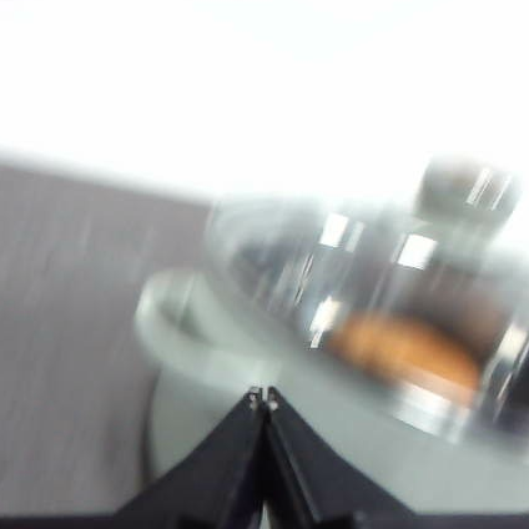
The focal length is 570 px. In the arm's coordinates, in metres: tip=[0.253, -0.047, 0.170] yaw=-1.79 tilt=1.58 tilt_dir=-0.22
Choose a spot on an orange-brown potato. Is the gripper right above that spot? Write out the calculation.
Orange-brown potato: at (403, 347)
Where the gripper would land: below the picture
Offset right in the picture ~ 0.103 m
Offset up in the picture ~ 0.191 m
Picture right, in the arm's axes = (cos(yaw), sin(yaw)) = (cos(-1.79), sin(-1.79)) = (-0.217, -0.976)
Picture up, in the arm's axes = (-sin(yaw), cos(yaw)) = (0.976, -0.217)
Move = offset right * picture right + offset up * picture up = 0.103 * (-0.217, -0.976) + 0.191 * (0.976, -0.217) = (0.164, -0.142) m
New position = tip + move = (0.253, -0.047) + (0.164, -0.142) = (0.417, -0.189) m
Distance to move = sqrt(0.164**2 + (-0.142)**2) = 0.217 m
Lined up (within 0.02 m)? 0.217 >= 0.02, so no
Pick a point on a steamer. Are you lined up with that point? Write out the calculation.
Steamer: at (353, 442)
Where the gripper would land: below the picture
Offset right in the picture ~ 0.045 m
Offset up in the picture ~ 0.056 m
Picture right, in the arm's axes = (cos(yaw), sin(yaw)) = (cos(-1.79), sin(-1.79)) = (-0.217, -0.976)
Picture up, in the arm's axes = (-sin(yaw), cos(yaw)) = (0.976, -0.217)
Move = offset right * picture right + offset up * picture up = 0.045 * (-0.217, -0.976) + 0.056 * (0.976, -0.217) = (0.045, -0.056) m
New position = tip + move = (0.253, -0.047) + (0.045, -0.056) = (0.298, -0.103) m
Distance to move = sqrt(0.045**2 + (-0.056)**2) = 0.072 m
Lined up (within 0.02 m)? 0.072 >= 0.02, so no
